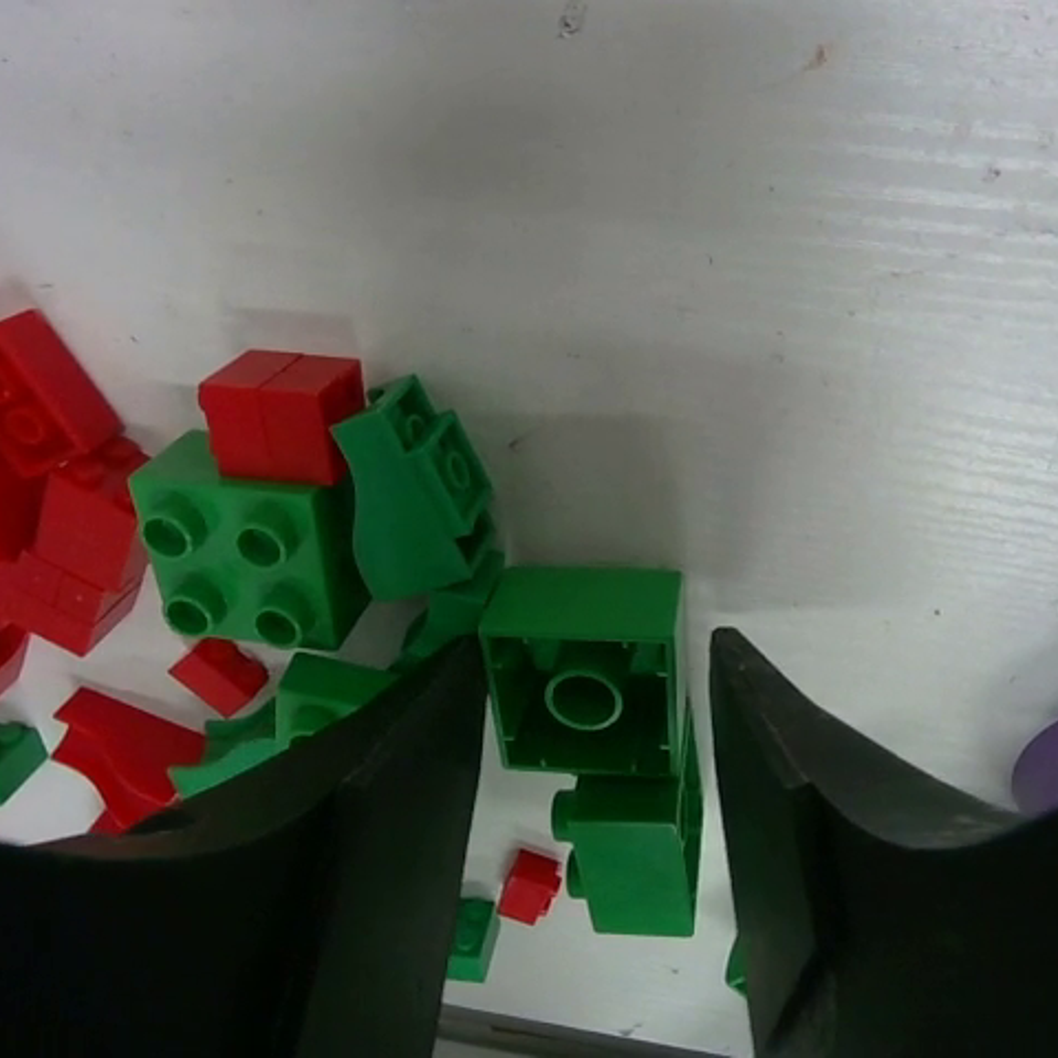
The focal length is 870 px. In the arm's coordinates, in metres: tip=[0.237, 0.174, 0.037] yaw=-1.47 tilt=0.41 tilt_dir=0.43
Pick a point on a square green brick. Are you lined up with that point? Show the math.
Square green brick: pixel (479, 924)
Going straight down, the gripper lands at: (597, 647)
Gap right in the image ≈ -0.034 m
Gap up in the image ≈ -0.093 m
Image right, in the arm's axes = (cos(yaw), sin(yaw)) = (cos(-1.47), sin(-1.47)) = (0.101, -0.995)
Image up, in the arm's axes = (-sin(yaw), cos(yaw)) = (0.995, 0.101)
Move = gap right × image right + gap up × image up = -0.034 × (0.101, -0.995) + (-0.093) × (0.995, 0.101) = (-0.096, 0.024) m
Target = tip + move = (0.237, 0.174) + (-0.096, 0.024) = (0.141, 0.198) m
Length of the move = √((-0.096)² + 0.024²) = 0.099 m
Lined up (within 0.02 m)? 0.099 ≥ 0.02, so no
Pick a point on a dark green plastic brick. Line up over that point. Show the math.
Dark green plastic brick: pixel (426, 530)
Going straight down, the gripper lands at: (597, 647)
Gap right in the image ≈ -0.026 m
Gap up in the image ≈ 0.023 m
Image right, in the arm's axes = (cos(yaw), sin(yaw)) = (cos(-1.47), sin(-1.47)) = (0.101, -0.995)
Image up, in the arm's axes = (-sin(yaw), cos(yaw)) = (0.995, 0.101)
Move = gap right × image right + gap up × image up = -0.026 × (0.101, -0.995) + 0.023 × (0.995, 0.101) = (0.020, 0.028) m
Target = tip + move = (0.237, 0.174) + (0.020, 0.028) = (0.257, 0.202) m
Length of the move = √(0.020² + 0.028²) = 0.034 m
Lined up to begin with (within 0.02 m)? 0.034 ≥ 0.02, so no
